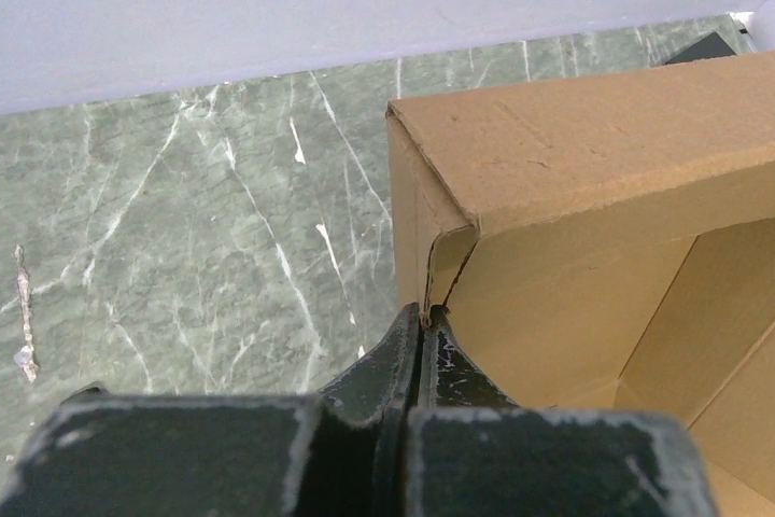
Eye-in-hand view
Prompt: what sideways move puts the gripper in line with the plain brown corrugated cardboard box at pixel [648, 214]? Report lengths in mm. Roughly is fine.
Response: right by 62 mm

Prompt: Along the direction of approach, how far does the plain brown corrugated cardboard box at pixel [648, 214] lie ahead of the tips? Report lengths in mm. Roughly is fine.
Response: about 11 mm

